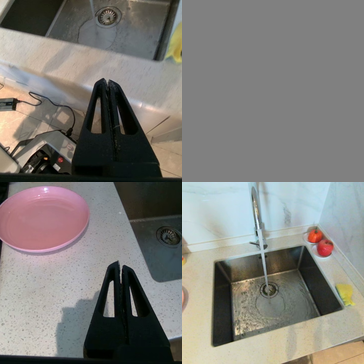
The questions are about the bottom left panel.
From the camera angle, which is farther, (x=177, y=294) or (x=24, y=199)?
(x=24, y=199)

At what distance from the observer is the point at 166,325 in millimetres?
253

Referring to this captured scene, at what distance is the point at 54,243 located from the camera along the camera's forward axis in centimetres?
32.6

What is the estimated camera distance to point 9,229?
349 millimetres

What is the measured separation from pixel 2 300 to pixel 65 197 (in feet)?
0.864

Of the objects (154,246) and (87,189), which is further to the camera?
(154,246)

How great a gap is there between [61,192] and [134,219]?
375 millimetres

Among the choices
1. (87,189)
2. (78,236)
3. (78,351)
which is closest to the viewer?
(78,351)

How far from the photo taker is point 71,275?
299 mm

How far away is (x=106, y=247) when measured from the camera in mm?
330

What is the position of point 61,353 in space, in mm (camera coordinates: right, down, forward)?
(-42, 116, 237)

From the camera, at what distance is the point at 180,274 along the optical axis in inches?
21.68

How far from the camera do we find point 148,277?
11.64 inches

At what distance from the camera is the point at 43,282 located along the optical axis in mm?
292

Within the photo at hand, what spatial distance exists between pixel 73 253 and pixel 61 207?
13.6 cm

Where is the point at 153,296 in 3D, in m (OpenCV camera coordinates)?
(0.110, 0.041, 0.277)

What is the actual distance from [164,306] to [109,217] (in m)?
0.224

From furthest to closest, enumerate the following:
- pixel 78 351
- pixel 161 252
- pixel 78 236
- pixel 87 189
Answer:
1. pixel 161 252
2. pixel 87 189
3. pixel 78 236
4. pixel 78 351

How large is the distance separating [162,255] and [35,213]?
1.462ft

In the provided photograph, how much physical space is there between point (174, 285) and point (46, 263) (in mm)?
240

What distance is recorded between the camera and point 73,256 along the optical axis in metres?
0.318

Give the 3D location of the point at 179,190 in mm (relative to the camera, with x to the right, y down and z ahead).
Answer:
(346, -321, 614)
